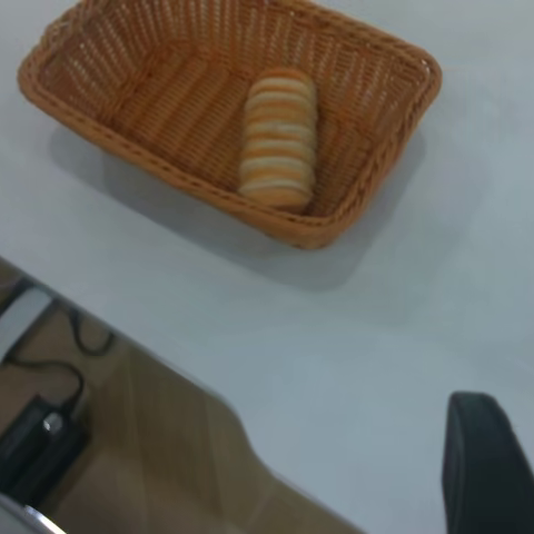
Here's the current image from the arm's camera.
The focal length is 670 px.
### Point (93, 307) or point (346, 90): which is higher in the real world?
point (346, 90)

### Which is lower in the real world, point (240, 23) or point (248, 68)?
point (248, 68)

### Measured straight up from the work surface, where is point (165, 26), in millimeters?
33

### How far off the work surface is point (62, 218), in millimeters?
0

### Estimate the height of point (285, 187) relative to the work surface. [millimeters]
54

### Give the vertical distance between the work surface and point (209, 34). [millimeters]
32

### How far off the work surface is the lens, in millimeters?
495

